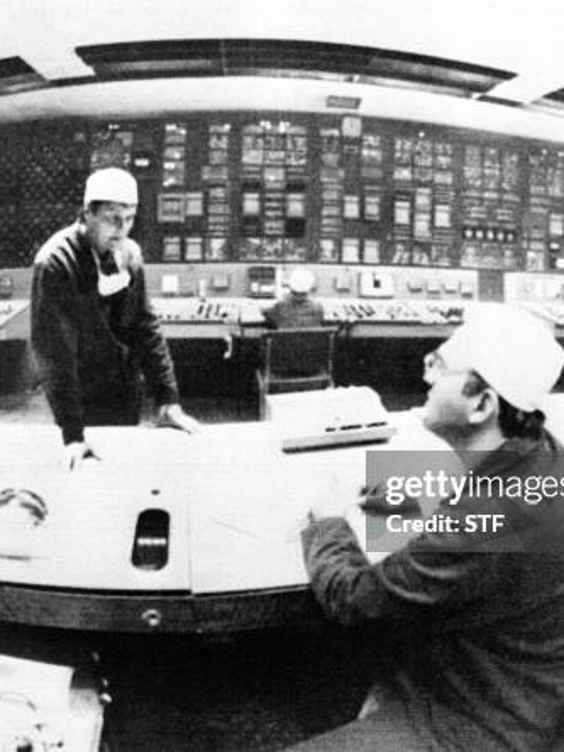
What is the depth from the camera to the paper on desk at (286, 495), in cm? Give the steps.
Opposite edges: (213, 518), (350, 513)
Actual size across the view ≈ 28.7 cm
Size in pixels = √((350 − 213)² + (518 − 513)²) = 137 px
Focal length ≈ 540 px
Distance = focal length × actual size / size in pixels = 540 × 28.7 / 137 = 113.1 cm
